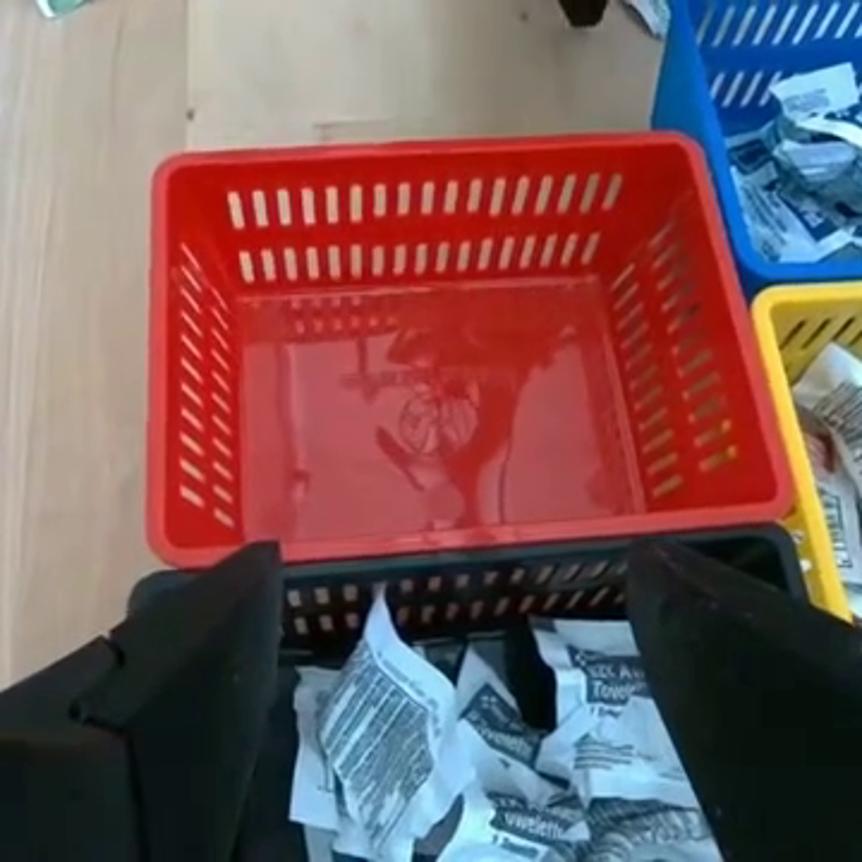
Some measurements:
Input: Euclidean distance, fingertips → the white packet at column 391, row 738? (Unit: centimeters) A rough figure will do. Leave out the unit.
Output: 8
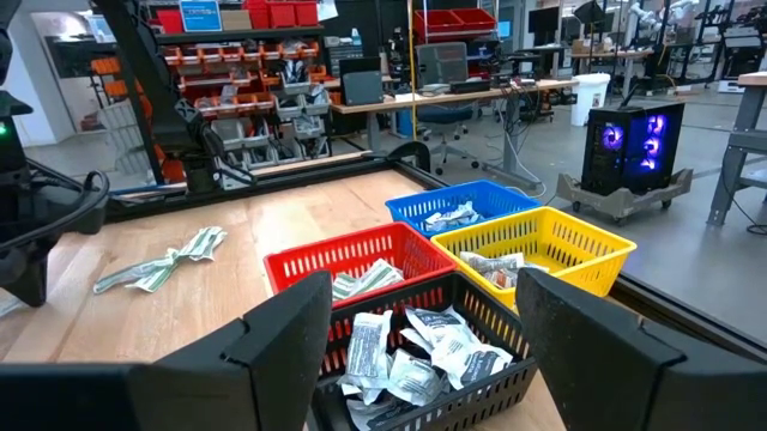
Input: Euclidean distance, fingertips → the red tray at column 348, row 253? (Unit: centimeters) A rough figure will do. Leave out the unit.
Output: 30
